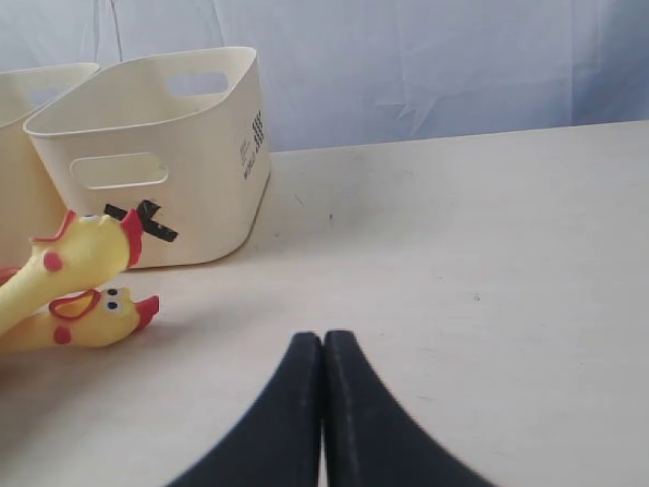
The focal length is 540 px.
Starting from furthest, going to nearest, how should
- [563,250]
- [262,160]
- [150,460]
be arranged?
[262,160] > [563,250] > [150,460]

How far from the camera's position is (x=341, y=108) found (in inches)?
31.13

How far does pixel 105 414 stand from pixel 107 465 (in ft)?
0.14

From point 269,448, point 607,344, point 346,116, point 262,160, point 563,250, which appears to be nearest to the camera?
point 269,448

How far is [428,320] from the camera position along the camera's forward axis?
393 mm

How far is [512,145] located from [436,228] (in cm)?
19.4

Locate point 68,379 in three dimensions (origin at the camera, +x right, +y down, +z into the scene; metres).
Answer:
(-0.185, 0.098, 0.393)

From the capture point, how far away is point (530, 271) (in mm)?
425

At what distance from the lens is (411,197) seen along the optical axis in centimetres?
54.9

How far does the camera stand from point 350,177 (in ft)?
2.00

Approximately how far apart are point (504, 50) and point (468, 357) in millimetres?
508

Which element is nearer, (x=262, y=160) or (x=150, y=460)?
(x=150, y=460)

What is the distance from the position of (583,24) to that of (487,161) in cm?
25.9

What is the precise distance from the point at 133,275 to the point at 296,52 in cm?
41.7

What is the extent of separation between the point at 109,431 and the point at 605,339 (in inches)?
12.84

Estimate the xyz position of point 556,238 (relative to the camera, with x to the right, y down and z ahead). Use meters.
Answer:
(0.196, -0.005, 0.457)

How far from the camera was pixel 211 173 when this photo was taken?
1.456ft

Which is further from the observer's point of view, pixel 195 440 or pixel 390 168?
pixel 390 168

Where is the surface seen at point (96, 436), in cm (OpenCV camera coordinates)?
(-14.4, 12.2, 34.7)

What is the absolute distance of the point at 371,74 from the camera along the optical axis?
755mm

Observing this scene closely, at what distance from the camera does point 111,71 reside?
59.1 centimetres

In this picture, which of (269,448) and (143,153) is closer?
(269,448)

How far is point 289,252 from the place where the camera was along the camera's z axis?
49.3cm
